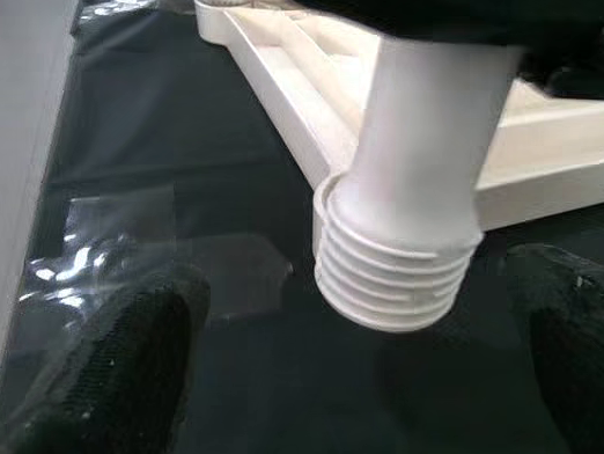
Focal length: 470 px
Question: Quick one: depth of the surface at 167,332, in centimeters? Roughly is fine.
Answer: 8 centimetres

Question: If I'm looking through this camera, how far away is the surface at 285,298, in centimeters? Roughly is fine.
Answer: 23 centimetres

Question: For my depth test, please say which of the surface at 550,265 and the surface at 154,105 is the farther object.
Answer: the surface at 154,105

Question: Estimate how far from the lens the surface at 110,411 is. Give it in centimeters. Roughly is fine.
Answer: 6 centimetres

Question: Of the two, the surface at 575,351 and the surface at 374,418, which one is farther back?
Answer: the surface at 374,418

